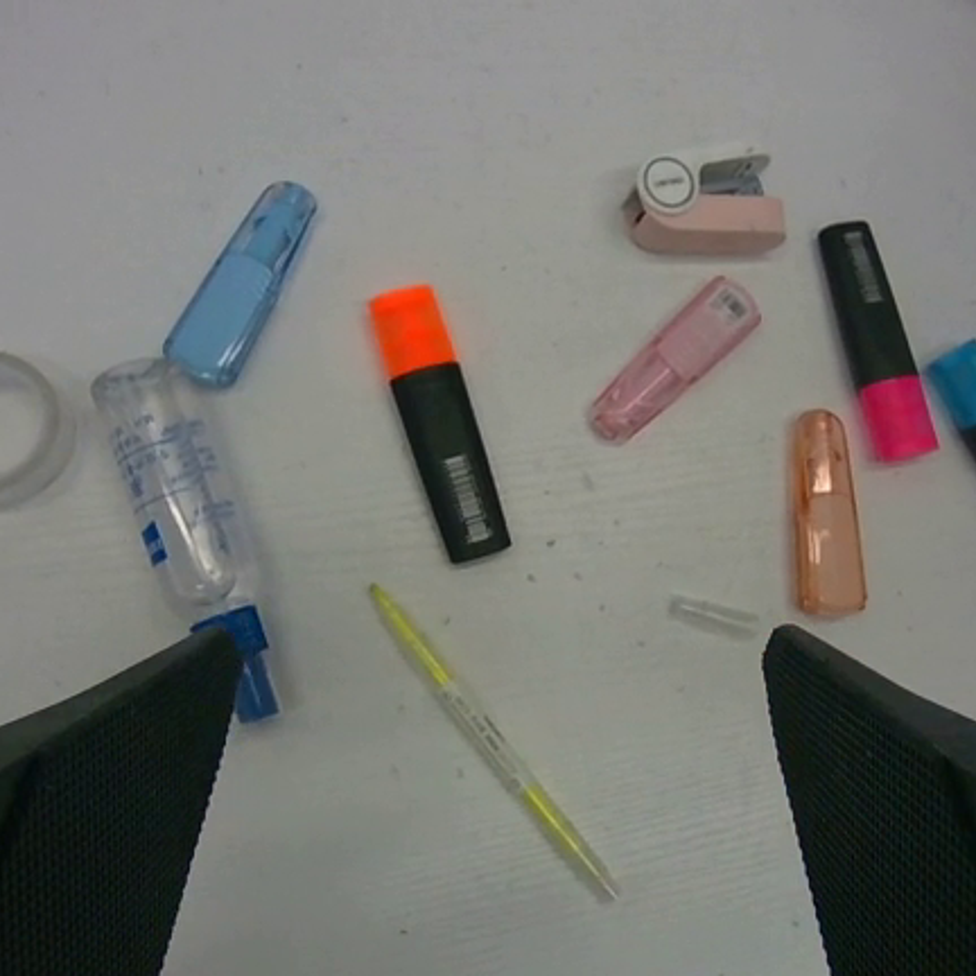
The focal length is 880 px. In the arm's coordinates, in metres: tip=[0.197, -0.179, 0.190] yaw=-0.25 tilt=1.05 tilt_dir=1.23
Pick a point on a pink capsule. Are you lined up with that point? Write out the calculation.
Pink capsule: pixel (674, 358)
Going straight down, the gripper lands at: (422, 714)
Gap right in the image ~ 0.093 m
Gap up in the image ~ 0.139 m
Image right, in the arm's axes = (cos(yaw), sin(yaw)) = (cos(-0.25), sin(-0.25)) = (0.969, -0.247)
Image up, in the arm's axes = (-sin(yaw), cos(yaw)) = (0.247, 0.969)
Move = gap right * image right + gap up * image up = 0.093 * (0.969, -0.247) + 0.139 * (0.247, 0.969) = (0.124, 0.112) m
Goal = tip + move = (0.197, -0.179) + (0.124, 0.112) = (0.321, -0.067) m
Distance to move = sqrt(0.124**2 + 0.112**2) = 0.167 m
Lined up (within 0.02 m)? 0.167 >= 0.02, so no
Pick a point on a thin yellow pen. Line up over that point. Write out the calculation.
Thin yellow pen: pixel (491, 742)
Going straight down, the gripper lands at: (422, 714)
Gap right in the image ~ 0.024 m
Gap up in the image ~ -0.010 m
Image right, in the arm's axes = (cos(yaw), sin(yaw)) = (cos(-0.25), sin(-0.25)) = (0.969, -0.247)
Image up, in the arm's axes = (-sin(yaw), cos(yaw)) = (0.247, 0.969)
Move = gap right * image right + gap up * image up = 0.024 * (0.969, -0.247) + (-0.010) * (0.247, 0.969) = (0.021, -0.016) m
Goal = tip + move = (0.197, -0.179) + (0.021, -0.016) = (0.218, -0.195) m
Distance to move = sqrt(0.021**2 + (-0.016)**2) = 0.026 m
Lined up before moving (within 0.02 m)? 0.026 >= 0.02, so no
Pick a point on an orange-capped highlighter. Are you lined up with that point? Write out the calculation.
Orange-capped highlighter: pixel (439, 423)
Going straight down, the gripper lands at: (422, 714)
Gap right in the image ~ 0.001 m
Gap up in the image ~ 0.105 m
Image right, in the arm's axes = (cos(yaw), sin(yaw)) = (cos(-0.25), sin(-0.25)) = (0.969, -0.247)
Image up, in the arm's axes = (-sin(yaw), cos(yaw)) = (0.247, 0.969)
Move = gap right * image right + gap up * image up = 0.001 * (0.969, -0.247) + 0.105 * (0.247, 0.969) = (0.027, 0.101) m
Goal = tip + move = (0.197, -0.179) + (0.027, 0.101) = (0.224, -0.078) m
Distance to move = sqrt(0.027**2 + 0.101**2) = 0.105 m
Lined up (within 0.02 m)? 0.105 >= 0.02, so no
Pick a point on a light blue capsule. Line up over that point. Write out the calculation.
Light blue capsule: pixel (242, 283)
Going straight down, the gripper lands at: (422, 714)
Gap right in the image ~ -0.072 m
Gap up in the image ~ 0.153 m
Image right, in the arm's axes = (cos(yaw), sin(yaw)) = (cos(-0.25), sin(-0.25)) = (0.969, -0.247)
Image up, in the arm's axes = (-sin(yaw), cos(yaw)) = (0.247, 0.969)
Move = gap right * image right + gap up * image up = -0.072 * (0.969, -0.247) + 0.153 * (0.247, 0.969) = (-0.032, 0.166) m
Goal = tip + move = (0.197, -0.179) + (-0.032, 0.166) = (0.165, -0.013) m
Distance to move = sqrt((-0.032)**2 + 0.166**2) = 0.169 m
Lined up before moving (within 0.02 m)? 0.169 >= 0.02, so no
